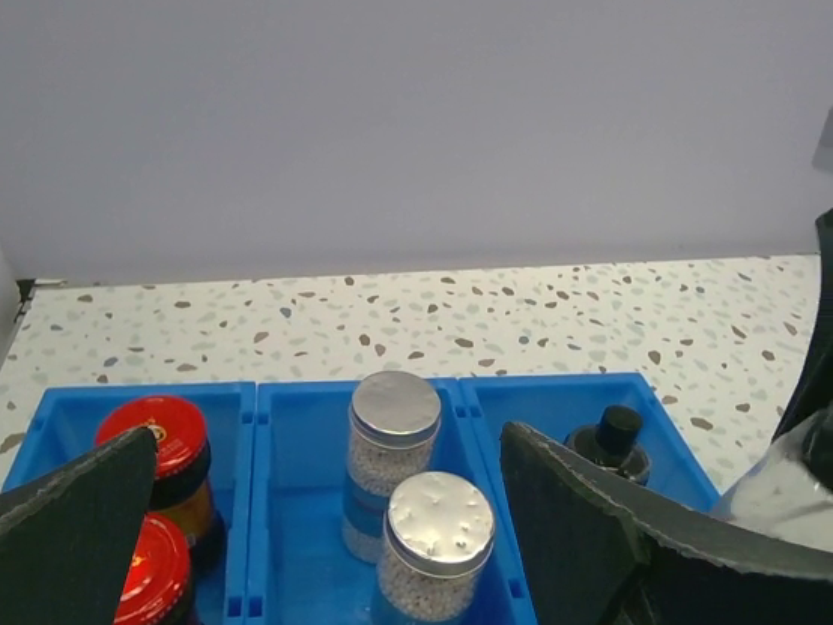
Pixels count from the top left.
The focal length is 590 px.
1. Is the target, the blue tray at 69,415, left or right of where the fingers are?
left
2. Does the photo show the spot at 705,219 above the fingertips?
yes
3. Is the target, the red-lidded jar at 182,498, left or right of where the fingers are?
left
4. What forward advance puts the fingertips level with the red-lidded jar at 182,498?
around 8.8 cm
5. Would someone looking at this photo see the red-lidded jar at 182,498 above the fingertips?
no
